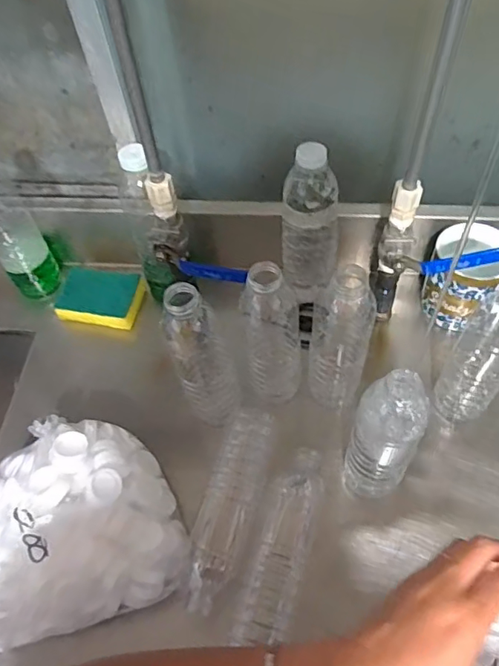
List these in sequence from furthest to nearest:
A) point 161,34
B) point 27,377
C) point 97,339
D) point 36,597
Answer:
point 97,339 > point 27,377 > point 161,34 > point 36,597

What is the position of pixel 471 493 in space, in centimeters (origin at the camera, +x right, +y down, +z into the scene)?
(24.7, 18.0, 55.7)

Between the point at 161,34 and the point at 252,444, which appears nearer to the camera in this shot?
the point at 252,444

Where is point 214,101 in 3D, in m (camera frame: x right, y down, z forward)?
(-0.040, -0.274, 0.661)

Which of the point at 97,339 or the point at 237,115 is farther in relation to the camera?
the point at 97,339

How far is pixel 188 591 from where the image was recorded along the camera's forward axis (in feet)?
1.628

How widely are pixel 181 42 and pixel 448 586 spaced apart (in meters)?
0.605

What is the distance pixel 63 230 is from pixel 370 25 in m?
0.515

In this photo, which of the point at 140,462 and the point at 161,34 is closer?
the point at 140,462

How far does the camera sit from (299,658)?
0.303 meters

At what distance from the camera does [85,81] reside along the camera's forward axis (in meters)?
0.697

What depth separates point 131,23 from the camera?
0.613 m

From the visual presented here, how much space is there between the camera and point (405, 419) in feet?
1.353

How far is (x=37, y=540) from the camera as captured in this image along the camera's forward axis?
0.460 meters

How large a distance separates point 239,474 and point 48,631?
0.230 meters

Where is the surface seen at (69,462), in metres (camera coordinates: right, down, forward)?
(-0.169, 0.125, 0.496)

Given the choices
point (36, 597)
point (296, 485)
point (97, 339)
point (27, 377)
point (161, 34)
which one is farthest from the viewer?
point (97, 339)

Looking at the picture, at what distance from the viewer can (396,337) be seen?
650 mm

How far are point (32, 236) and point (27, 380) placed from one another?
0.185 m

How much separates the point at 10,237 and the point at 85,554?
1.339 feet

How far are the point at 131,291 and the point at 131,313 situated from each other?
0.029 m

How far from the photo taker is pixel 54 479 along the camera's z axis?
484mm

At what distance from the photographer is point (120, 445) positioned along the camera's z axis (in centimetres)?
53.9
